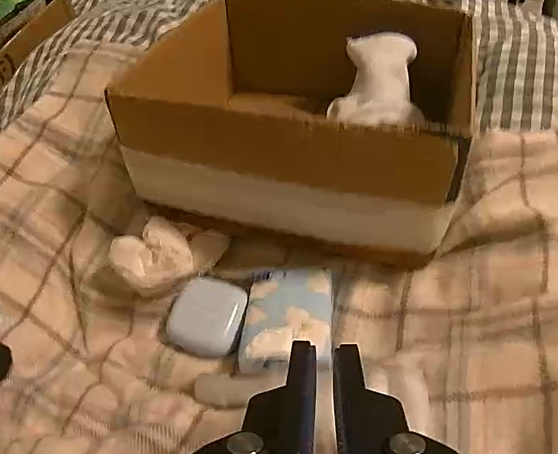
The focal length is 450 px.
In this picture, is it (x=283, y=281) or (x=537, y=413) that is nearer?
(x=537, y=413)

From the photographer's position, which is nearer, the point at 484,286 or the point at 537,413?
the point at 537,413

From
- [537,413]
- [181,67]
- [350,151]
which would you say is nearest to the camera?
[537,413]

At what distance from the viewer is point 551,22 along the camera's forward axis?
1.374 feet

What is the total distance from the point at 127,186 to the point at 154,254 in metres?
0.087

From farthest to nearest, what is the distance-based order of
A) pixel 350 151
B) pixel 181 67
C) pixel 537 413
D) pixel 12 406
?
pixel 181 67
pixel 12 406
pixel 350 151
pixel 537 413

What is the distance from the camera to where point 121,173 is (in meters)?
0.346

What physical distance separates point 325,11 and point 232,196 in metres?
0.190

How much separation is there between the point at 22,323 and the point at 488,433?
12.12 inches

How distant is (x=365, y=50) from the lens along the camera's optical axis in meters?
0.333

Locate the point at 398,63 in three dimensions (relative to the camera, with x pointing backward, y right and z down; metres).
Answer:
(-0.325, 0.091, -0.128)

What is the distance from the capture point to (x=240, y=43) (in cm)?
39.6

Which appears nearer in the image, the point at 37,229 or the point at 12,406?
the point at 12,406

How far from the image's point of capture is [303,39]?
0.375 metres

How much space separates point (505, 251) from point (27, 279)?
343 millimetres

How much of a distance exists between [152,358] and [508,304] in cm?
22.6

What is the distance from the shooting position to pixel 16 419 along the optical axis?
0.235 meters

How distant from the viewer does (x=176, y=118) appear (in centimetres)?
24.4

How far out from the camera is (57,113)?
0.385 metres

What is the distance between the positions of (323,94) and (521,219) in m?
0.224

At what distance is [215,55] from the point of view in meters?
0.381

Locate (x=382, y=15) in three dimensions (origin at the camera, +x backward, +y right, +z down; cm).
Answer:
(-33.5, 8.2, -17.5)

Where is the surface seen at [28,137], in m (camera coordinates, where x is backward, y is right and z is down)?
(-0.362, -0.231, -0.082)
